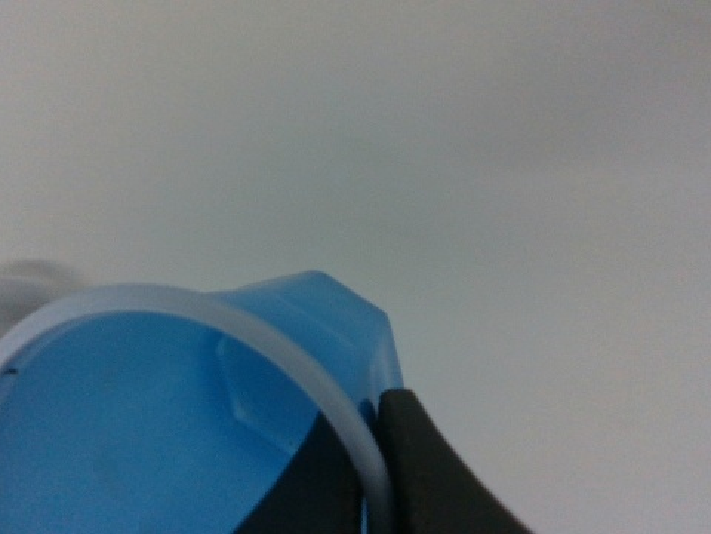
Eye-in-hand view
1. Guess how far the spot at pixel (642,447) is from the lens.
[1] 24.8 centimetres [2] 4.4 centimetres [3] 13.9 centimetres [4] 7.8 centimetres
[1]
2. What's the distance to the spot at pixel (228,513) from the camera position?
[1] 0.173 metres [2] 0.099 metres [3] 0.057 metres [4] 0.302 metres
[1]
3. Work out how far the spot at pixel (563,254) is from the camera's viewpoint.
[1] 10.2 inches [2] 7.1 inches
[1]
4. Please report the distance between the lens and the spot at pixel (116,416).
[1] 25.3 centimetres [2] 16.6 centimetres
[2]
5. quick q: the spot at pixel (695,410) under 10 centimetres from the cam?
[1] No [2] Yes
[1]
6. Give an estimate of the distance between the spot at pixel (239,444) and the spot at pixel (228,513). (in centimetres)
1.8 centimetres
